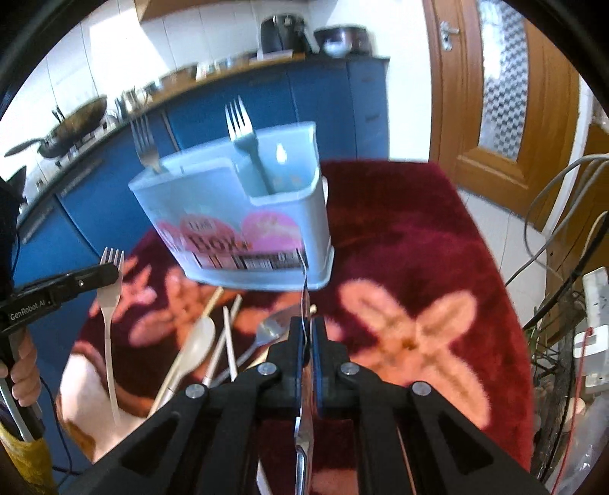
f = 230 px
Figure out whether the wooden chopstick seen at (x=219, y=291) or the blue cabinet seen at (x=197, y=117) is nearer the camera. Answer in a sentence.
Of the blue cabinet seen at (x=197, y=117) and the wooden chopstick seen at (x=219, y=291), nearest the camera position is the wooden chopstick.

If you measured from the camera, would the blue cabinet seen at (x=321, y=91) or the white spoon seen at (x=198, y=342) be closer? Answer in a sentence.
The nearer to the camera, of the blue cabinet seen at (x=321, y=91) and the white spoon seen at (x=198, y=342), is the white spoon.

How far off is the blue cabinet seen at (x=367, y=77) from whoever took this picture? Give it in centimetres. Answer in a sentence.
Seen from the camera, the blue cabinet seen at (x=367, y=77) lies at a depth of 92.6 cm.

